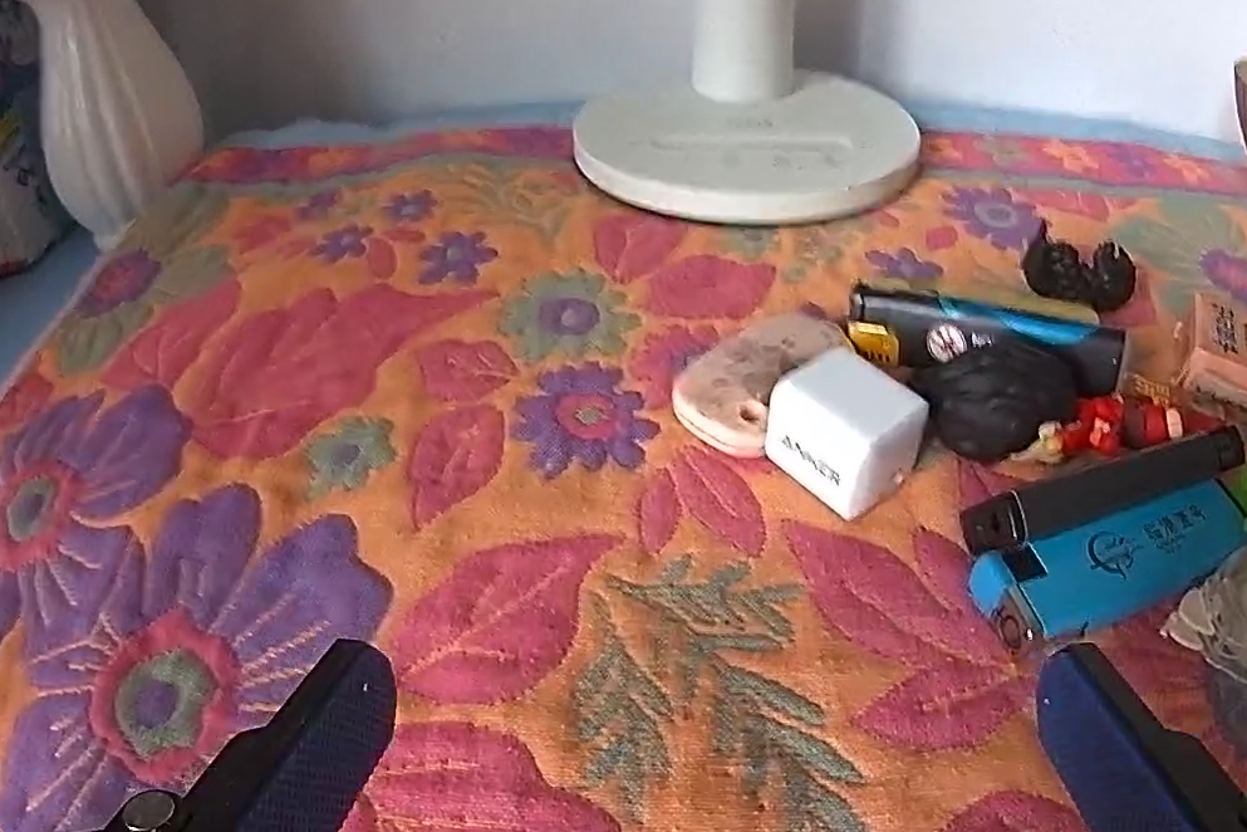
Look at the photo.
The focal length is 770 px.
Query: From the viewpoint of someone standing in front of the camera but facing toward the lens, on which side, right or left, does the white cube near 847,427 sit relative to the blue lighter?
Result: right
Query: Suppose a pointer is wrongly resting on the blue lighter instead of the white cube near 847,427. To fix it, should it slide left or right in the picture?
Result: left
